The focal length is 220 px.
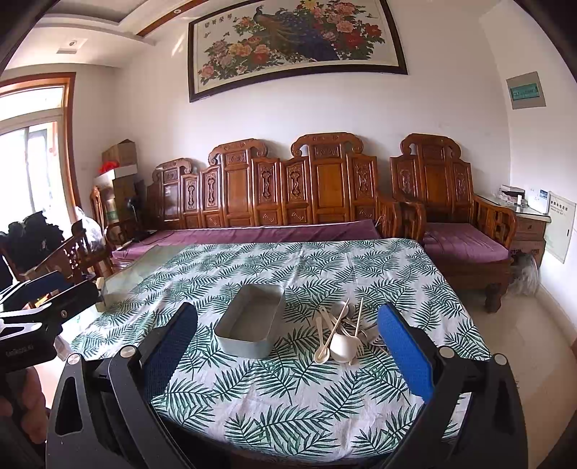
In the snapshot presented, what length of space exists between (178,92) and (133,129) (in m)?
0.730

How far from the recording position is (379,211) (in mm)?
1423

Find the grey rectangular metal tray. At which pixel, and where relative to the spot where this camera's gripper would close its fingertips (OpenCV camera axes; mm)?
(249, 343), offset (-75, 157, 269)

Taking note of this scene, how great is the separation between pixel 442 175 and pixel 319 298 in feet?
4.672

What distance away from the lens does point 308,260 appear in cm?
81.4

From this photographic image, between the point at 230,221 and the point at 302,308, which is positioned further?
the point at 230,221

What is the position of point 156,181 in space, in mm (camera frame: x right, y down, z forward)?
(-1296, -615, 1876)

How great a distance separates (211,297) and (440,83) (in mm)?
2075

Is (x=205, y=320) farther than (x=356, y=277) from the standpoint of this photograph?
No

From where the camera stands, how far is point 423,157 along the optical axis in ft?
4.313

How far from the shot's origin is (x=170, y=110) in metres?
1.638

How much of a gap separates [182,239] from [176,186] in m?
0.606

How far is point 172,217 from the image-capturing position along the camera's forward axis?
1.888m

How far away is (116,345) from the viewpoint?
42.6 centimetres

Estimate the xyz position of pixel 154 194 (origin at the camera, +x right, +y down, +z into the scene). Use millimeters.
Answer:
(-1333, -487, 1908)

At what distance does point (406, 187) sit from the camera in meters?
1.396

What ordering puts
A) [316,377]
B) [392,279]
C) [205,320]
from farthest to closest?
[392,279], [205,320], [316,377]

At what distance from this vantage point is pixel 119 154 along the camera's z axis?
5.431 ft
